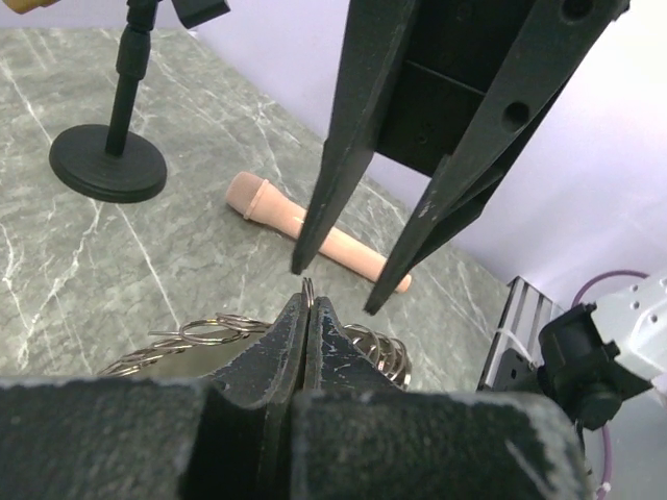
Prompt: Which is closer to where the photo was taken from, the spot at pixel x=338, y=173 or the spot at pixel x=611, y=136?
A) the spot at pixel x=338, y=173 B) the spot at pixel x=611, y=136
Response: A

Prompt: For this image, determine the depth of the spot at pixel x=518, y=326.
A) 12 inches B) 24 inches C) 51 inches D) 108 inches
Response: B

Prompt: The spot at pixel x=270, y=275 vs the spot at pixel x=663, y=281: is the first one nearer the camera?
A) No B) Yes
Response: A

